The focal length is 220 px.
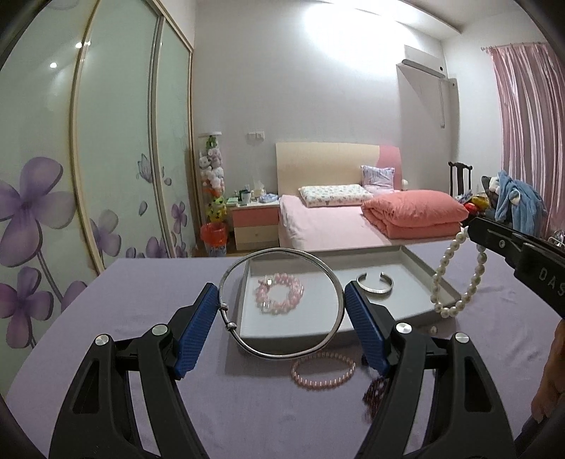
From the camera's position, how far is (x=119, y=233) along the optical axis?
2.988ft

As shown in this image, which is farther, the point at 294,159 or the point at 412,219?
the point at 294,159

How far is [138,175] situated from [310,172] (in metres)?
1.642

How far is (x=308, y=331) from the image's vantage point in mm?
264

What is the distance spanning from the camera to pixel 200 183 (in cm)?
217.2

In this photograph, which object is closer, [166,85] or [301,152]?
[166,85]

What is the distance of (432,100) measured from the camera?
81.80 inches

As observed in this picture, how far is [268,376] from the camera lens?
0.657ft

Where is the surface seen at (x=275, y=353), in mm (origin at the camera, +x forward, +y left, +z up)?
(229, 7, -147)

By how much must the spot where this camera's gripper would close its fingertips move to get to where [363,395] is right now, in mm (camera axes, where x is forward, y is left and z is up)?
(34, -84, -137)

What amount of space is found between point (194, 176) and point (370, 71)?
7.843 feet

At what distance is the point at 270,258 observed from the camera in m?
0.414

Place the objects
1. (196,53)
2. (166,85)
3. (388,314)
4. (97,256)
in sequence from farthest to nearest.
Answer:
(196,53) → (166,85) → (97,256) → (388,314)

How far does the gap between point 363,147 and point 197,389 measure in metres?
2.496

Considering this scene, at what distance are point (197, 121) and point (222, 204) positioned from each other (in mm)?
952

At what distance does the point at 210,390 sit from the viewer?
178mm

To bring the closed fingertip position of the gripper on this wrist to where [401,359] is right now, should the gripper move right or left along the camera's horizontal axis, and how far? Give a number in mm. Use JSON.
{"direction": "right", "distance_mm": 40}

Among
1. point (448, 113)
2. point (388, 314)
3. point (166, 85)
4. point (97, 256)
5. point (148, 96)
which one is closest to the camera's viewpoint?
point (388, 314)

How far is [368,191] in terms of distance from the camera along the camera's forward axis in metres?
1.989

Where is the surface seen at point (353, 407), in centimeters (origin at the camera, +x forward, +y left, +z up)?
(15.3, -7.1, -17.7)

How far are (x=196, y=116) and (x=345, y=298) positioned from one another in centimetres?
242.4

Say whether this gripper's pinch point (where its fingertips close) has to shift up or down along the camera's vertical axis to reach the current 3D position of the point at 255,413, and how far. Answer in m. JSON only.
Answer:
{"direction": "down", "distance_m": 0.145}

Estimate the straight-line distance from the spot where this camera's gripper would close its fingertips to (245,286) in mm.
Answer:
212

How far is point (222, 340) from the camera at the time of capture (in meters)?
0.251

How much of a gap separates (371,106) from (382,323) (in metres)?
2.690

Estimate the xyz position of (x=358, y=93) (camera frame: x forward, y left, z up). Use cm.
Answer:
(203.6, -87.3, 154.9)

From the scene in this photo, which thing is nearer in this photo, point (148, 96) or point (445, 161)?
point (148, 96)
